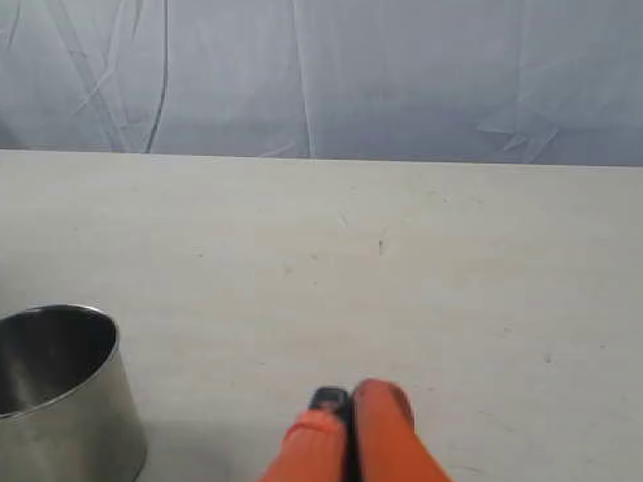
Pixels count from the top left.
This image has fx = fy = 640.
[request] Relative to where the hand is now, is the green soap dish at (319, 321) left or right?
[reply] No green soap dish in this image.
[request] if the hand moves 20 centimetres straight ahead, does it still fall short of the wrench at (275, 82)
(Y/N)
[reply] Wrench not visible.
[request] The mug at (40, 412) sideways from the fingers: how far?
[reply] 13.4 centimetres left.
